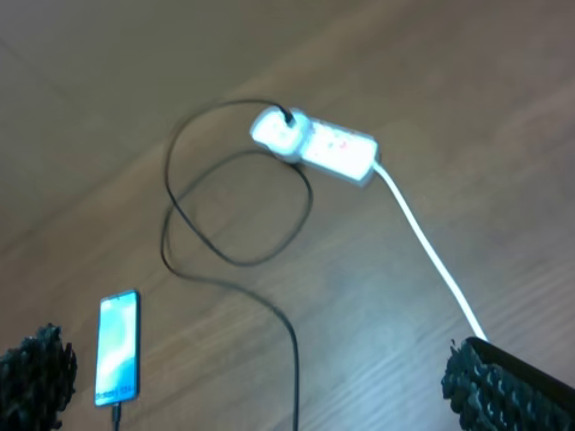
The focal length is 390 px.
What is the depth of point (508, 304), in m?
0.414
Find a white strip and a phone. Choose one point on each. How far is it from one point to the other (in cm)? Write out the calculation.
White strip: pixel (381, 171), depth ≈ 52.8 cm
Phone: pixel (117, 376), depth ≈ 56.0 cm
Gap in the image plane ≈ 47.3 cm
Depth gap = 56.0 - 52.8 = 3.2 cm
Total distance = √(gap in the image plane² + depth gap²) = √(47.3² + 3.2²) = 47.4 cm
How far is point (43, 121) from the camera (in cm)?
64.7
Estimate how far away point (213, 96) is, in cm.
73.9
